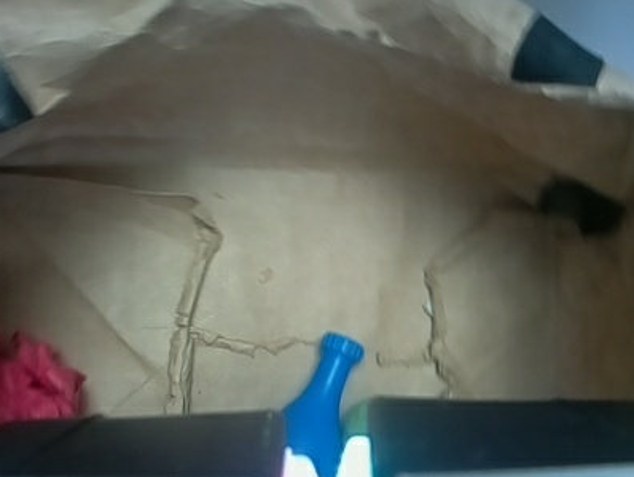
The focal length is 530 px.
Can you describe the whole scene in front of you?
I'm looking at creased brown paper, with folded seams running across it. A blue bottle-shaped object is between my dark gripper fingers, a crumpled red item lies to the left, and there is a dark object on the right.
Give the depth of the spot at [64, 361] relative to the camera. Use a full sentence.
The camera sees the spot at [64, 361] at a depth of 19.5 cm.
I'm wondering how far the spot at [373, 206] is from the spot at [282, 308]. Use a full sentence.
Taking depth into account, the spot at [282, 308] and the spot at [373, 206] are 5.7 cm apart.
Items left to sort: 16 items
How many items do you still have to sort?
I still have 16 items left to sort.
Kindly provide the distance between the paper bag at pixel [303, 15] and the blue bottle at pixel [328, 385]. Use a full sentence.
The estimated distance from the blue bottle at pixel [328, 385] to the paper bag at pixel [303, 15] is 13.6 cm.
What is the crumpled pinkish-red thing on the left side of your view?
It looks like a crumpled piece of pinkish-red material, though I can't tell exactly what it is.
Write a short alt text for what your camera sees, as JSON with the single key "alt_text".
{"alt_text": "A robot gripper at a blue bottle-shaped object, with creased brown paper behind it"}
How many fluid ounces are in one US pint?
16 US fluid ounces
